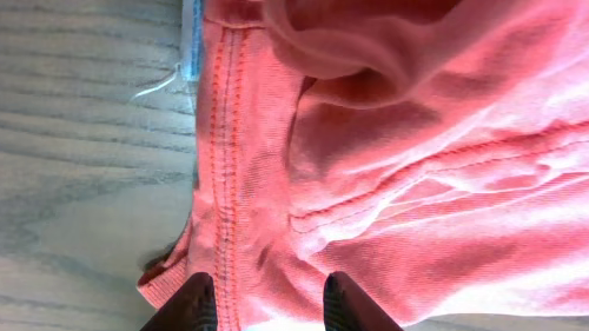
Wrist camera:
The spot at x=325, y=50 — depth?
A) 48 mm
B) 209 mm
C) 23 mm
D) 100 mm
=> D)
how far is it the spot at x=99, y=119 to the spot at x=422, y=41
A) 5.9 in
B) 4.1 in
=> B)
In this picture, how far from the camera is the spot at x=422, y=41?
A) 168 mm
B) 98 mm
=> B)
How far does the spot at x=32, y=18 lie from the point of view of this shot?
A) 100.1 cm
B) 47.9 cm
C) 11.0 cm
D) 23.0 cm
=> C)
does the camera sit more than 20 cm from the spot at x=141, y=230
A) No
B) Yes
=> A)
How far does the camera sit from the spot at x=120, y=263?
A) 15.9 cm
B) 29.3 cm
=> A)
